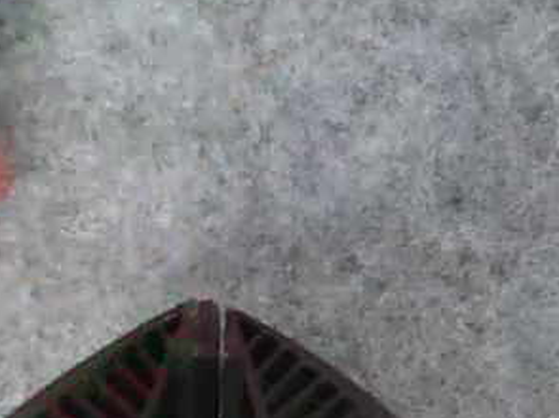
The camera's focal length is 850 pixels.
foreground pick, the surface at (284, 360) vs the surface at (472, 120) = The surface at (284, 360)
viewer distance to the surface at (173, 259) = 5.5 inches
camera-to-surface at (539, 270) distance = 5.6 inches
lens-to-surface at (160, 295) distance = 5.5 inches
camera range to the surface at (558, 358) = 5.5 inches
